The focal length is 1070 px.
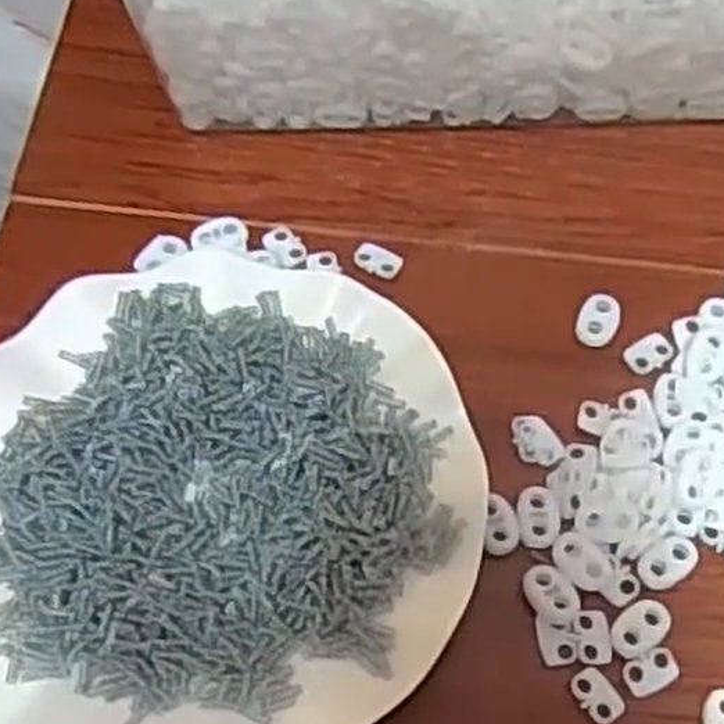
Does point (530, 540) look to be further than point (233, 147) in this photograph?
No

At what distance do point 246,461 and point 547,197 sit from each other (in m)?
0.177

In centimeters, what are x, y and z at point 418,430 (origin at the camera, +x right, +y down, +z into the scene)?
(2.0, 2.4, 37.5)

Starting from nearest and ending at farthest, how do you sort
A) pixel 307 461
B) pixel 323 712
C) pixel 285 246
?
pixel 323 712
pixel 307 461
pixel 285 246

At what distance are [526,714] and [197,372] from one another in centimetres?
16.4

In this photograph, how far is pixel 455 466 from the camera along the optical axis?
36.3 cm

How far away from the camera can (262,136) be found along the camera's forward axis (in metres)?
0.465

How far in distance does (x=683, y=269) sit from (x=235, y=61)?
7.58 inches

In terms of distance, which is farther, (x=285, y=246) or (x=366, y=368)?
(x=285, y=246)

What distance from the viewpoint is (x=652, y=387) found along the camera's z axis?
0.397m

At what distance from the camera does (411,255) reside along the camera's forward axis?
0.432m

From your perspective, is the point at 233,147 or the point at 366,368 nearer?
the point at 366,368

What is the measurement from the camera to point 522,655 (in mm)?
350

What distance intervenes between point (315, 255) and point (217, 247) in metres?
0.039

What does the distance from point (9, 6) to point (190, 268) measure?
1.198 ft

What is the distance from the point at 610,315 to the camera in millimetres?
412

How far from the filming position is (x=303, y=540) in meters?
0.356

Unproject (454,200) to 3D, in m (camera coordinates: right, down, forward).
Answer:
(0.039, -0.068, 0.455)

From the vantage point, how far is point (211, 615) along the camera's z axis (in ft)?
1.141

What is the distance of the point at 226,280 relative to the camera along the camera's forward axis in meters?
0.404

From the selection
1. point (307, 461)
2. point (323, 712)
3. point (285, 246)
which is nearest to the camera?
point (323, 712)

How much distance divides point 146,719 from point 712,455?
214 mm

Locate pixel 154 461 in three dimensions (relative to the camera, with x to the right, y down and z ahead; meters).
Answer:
(-0.072, 0.035, 0.370)
